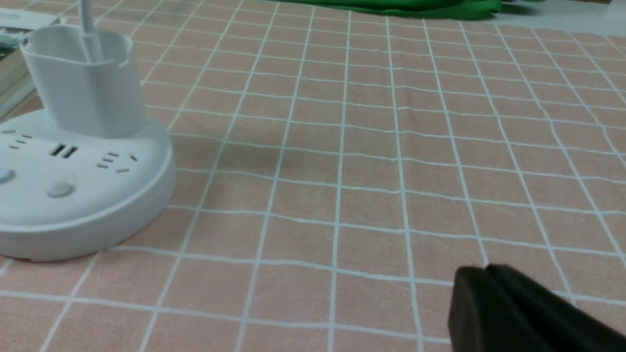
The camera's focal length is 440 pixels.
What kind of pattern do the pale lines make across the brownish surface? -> A grid of squares
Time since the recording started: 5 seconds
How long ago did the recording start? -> 5 seconds ago
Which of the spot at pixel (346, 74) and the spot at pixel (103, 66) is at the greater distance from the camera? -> The spot at pixel (346, 74)
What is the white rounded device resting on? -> A pinkish-brown surface with a pale grid
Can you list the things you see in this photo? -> A white rounded device with a cup-like holder on it, something green at the back, a dark gripper part at the lower right, and part of a pale object at the left edge.
